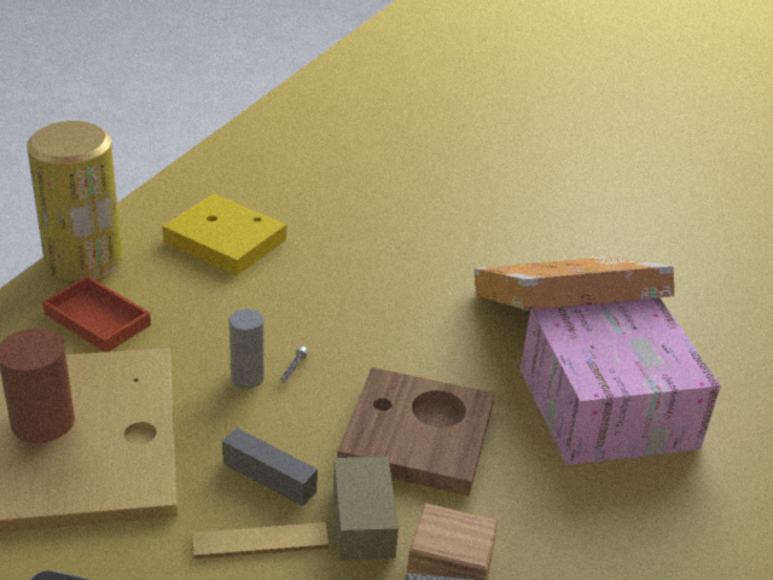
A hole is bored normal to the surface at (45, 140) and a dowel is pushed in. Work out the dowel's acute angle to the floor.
90 deg.
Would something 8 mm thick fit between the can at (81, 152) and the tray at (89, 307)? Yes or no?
No.
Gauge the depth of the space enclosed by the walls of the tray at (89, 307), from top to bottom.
10 mm.
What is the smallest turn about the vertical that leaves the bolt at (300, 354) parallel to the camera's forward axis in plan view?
18 deg.
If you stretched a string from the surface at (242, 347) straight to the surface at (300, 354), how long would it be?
64 mm.
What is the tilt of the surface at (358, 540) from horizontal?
90 deg.
